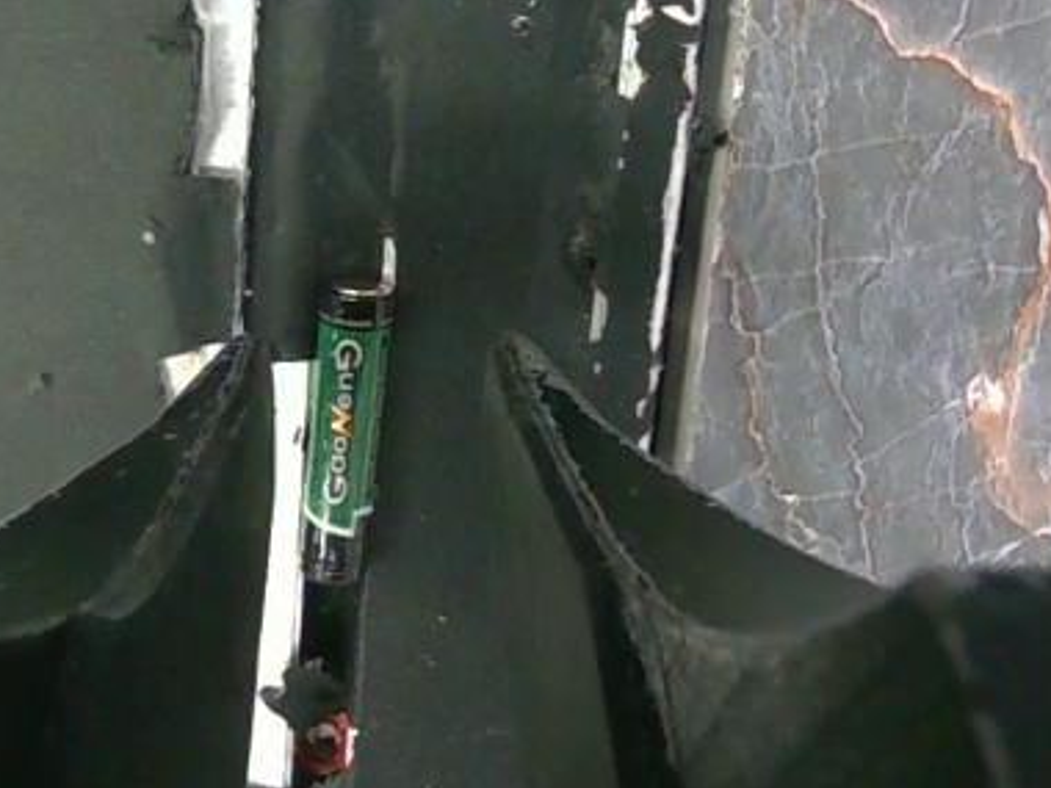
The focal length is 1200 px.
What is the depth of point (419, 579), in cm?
17.5
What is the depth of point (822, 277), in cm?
16.8
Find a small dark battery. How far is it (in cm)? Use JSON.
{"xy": [352, 316], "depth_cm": 16.3}
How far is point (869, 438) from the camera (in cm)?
17.3
